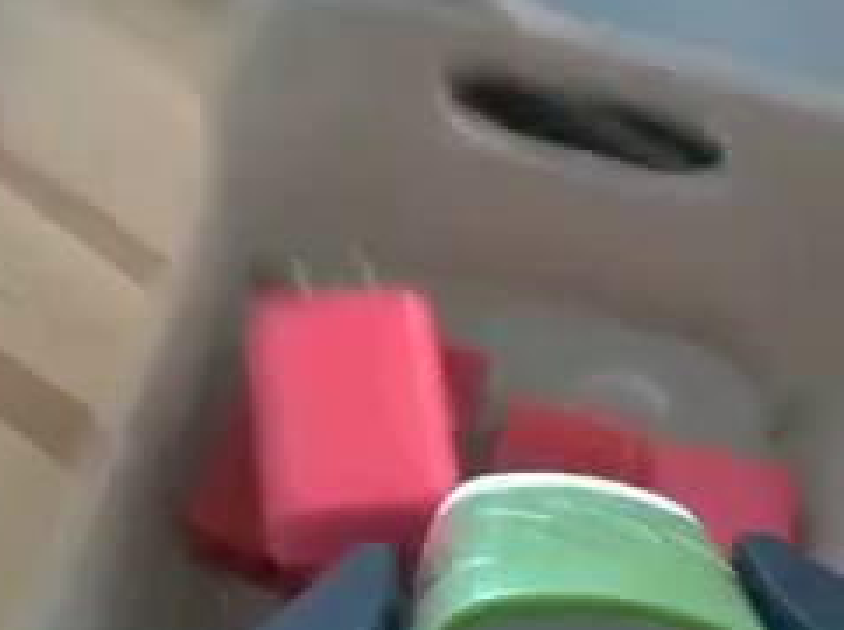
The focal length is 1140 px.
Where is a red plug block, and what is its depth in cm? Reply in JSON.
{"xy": [558, 439], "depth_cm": 21.1}
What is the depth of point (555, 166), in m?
0.24
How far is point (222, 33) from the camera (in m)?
0.31
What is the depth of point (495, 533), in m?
0.09
